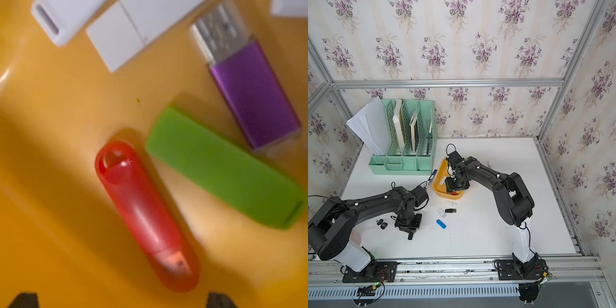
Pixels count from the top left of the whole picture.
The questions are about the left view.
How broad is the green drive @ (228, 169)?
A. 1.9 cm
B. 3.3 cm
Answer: A
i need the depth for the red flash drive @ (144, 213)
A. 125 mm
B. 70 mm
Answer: A
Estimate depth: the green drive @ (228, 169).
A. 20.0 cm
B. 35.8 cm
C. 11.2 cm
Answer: C
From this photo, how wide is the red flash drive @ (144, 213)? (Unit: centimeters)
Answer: 1.7 cm
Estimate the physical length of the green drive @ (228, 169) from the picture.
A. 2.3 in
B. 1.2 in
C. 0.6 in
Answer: A
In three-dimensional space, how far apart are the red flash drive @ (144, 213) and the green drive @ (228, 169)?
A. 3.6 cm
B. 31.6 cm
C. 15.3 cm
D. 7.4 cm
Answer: A
